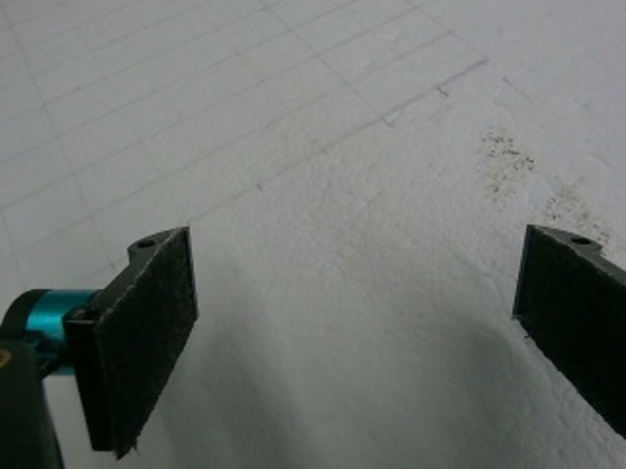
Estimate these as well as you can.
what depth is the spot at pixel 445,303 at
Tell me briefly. Maybe 108 millimeters.
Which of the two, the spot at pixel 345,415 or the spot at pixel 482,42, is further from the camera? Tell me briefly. It's the spot at pixel 482,42.
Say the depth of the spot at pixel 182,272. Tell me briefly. I'd estimate 90 millimeters.
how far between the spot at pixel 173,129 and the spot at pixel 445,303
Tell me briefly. Roughly 104 millimeters in a straight line.
